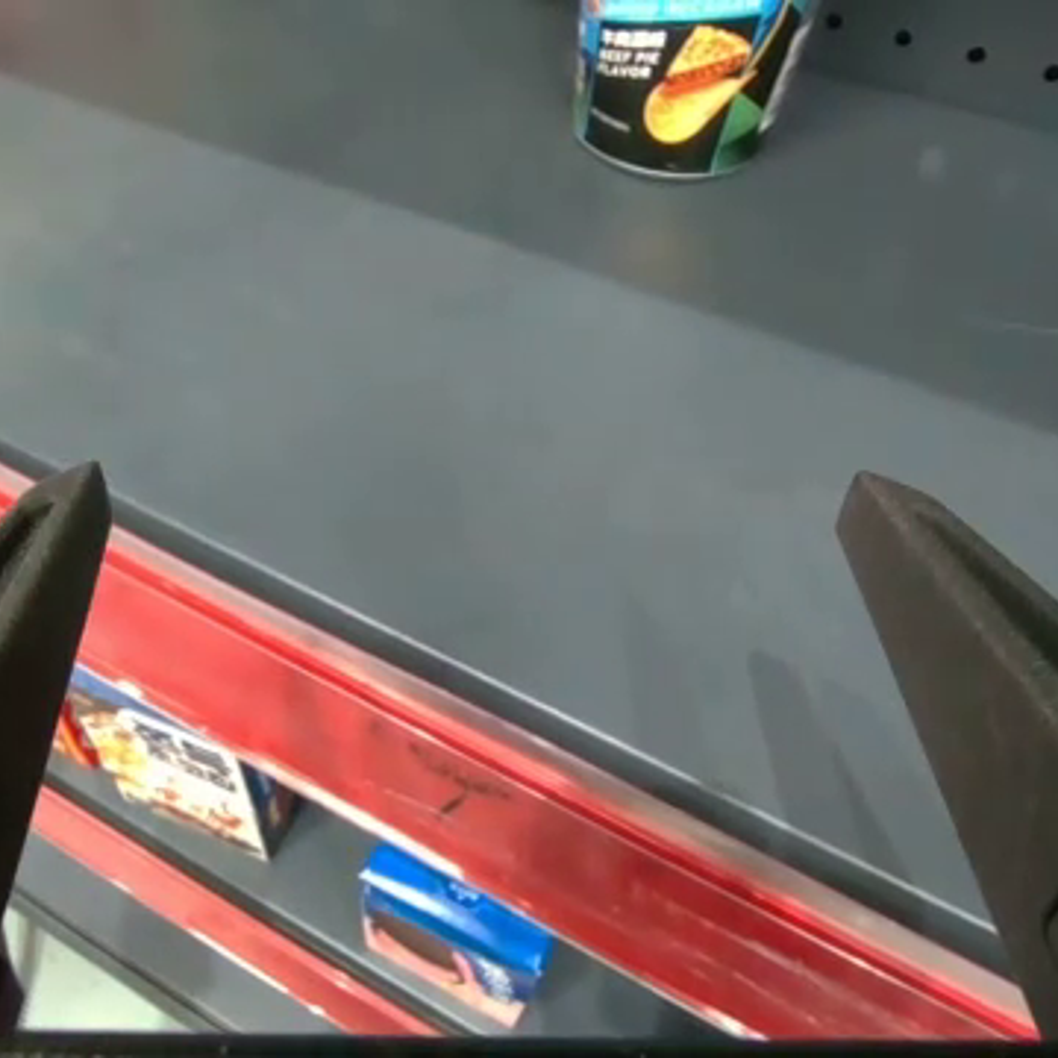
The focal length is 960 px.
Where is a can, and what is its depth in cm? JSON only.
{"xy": [689, 60], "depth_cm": 30.9}
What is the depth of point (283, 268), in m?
0.303
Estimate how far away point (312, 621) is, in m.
0.230
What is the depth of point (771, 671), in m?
0.211
